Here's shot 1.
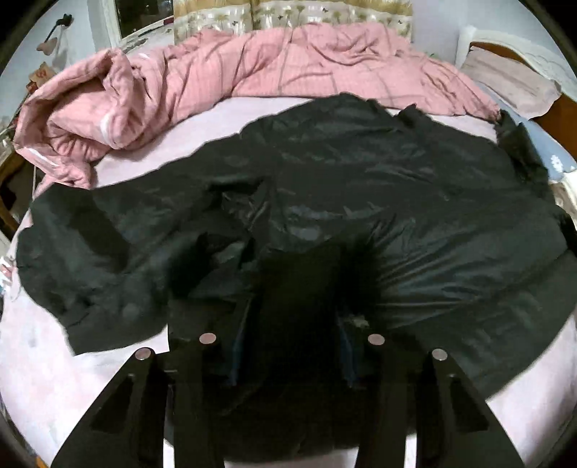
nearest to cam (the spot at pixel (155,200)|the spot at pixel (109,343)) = the spot at pixel (109,343)
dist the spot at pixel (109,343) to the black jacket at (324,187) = 24 cm
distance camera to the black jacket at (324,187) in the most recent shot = 21 cm
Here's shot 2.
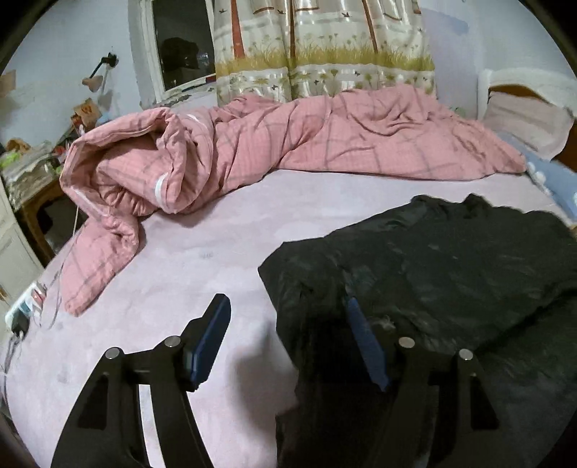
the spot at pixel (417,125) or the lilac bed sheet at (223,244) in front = the lilac bed sheet at (223,244)
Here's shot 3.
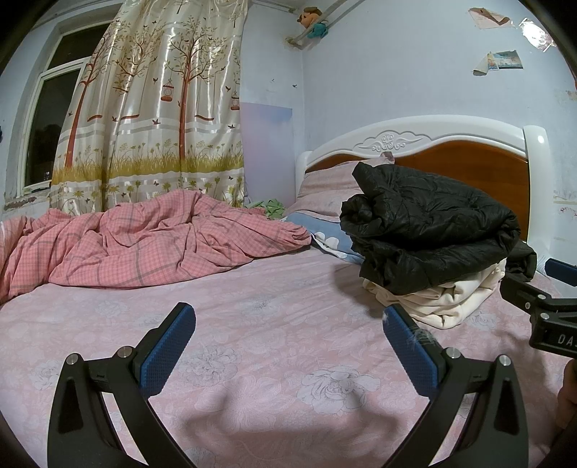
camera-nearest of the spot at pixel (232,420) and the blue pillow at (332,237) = the spot at pixel (232,420)
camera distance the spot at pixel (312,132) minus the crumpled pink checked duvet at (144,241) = 91 cm
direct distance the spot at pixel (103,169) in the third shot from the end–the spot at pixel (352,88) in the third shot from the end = 54 cm
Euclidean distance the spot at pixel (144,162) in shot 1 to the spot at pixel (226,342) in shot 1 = 36 cm
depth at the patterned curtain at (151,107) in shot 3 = 86 cm
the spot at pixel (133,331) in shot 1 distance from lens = 13 cm
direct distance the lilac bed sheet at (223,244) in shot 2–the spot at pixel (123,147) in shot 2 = 28 cm
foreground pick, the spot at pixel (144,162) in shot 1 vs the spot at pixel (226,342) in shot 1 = the spot at pixel (226,342) in shot 1
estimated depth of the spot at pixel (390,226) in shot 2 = 26 cm
